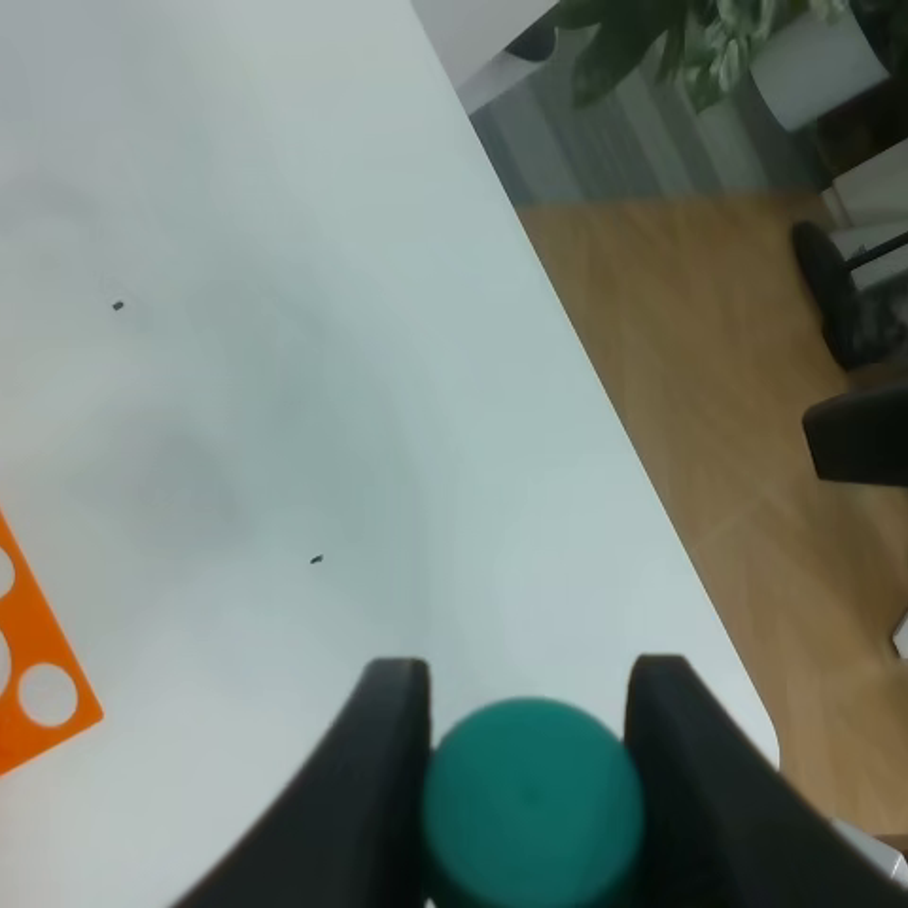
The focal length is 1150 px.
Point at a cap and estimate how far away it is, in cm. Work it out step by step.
Location: (532, 810)
Edge pixels: (424, 803), (642, 803)
Span in the image = 642 - 424 = 218 px
Real span ≈ 1.9 cm
Distance from the camera = focal length * real span / span in the image = 1150 * 1.9 / 218 = 10.0 cm
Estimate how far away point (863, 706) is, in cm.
257.3
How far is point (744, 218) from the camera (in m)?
3.27
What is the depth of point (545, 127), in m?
2.47
